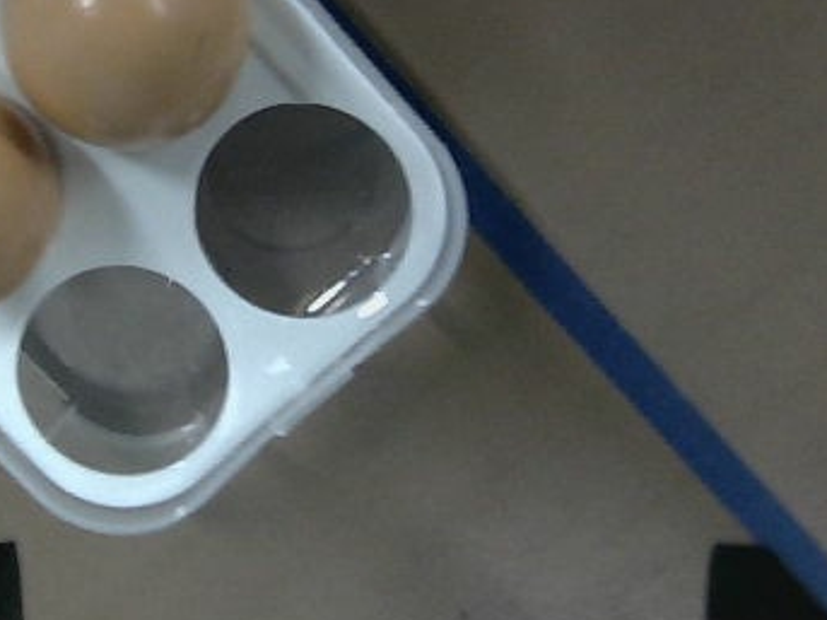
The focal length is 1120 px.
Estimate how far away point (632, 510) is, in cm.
25.1
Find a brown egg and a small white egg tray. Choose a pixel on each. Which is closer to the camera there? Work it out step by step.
Brown egg: pixel (124, 3), depth ≈ 17.2 cm
Small white egg tray: pixel (128, 203), depth ≈ 21.0 cm
Depths: 17.2 < 21.0
Answer: brown egg
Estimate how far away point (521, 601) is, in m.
0.256
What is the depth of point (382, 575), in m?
0.256
